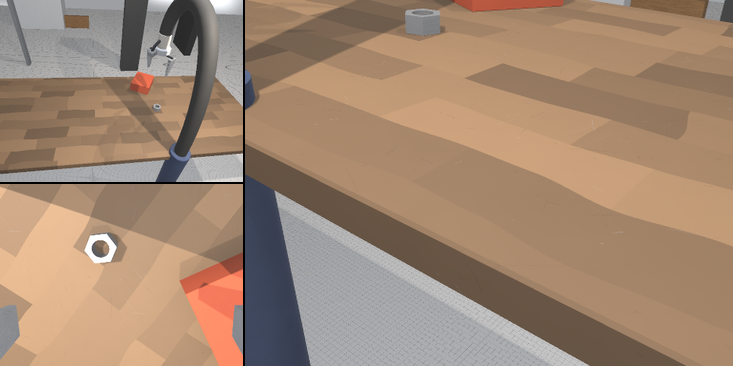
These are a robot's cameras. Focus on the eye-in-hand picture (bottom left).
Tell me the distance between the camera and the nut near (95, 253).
about 32.2 cm
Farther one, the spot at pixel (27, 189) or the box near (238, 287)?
the spot at pixel (27, 189)
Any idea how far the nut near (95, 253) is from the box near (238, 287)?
about 19.3 cm
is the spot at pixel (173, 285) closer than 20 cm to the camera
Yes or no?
no
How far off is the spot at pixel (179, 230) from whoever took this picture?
about 31.2 cm
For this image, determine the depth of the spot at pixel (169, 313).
about 35.1 cm
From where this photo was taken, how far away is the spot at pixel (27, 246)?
about 34.3 cm
